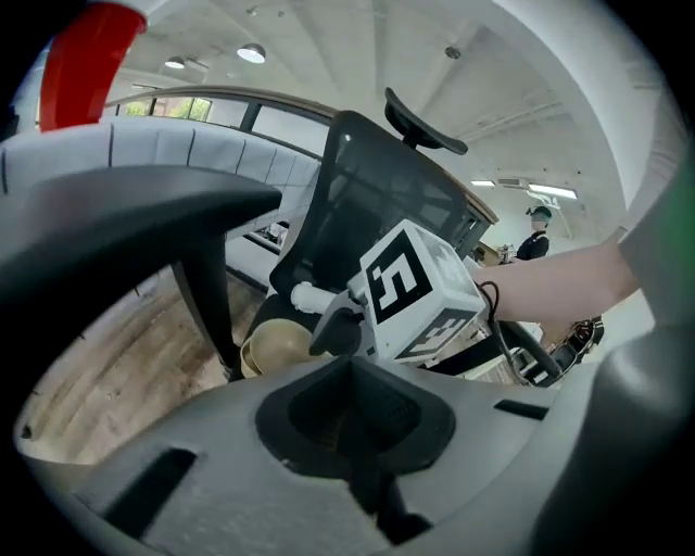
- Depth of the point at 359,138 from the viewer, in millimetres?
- approximately 369 millimetres
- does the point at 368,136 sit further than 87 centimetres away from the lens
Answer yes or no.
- no
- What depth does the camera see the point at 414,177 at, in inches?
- approximately 17.2 inches
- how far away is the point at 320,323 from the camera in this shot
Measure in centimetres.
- approximately 21.9 centimetres
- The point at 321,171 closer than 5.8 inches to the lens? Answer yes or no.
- no
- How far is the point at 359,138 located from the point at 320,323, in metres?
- approximately 0.471 metres
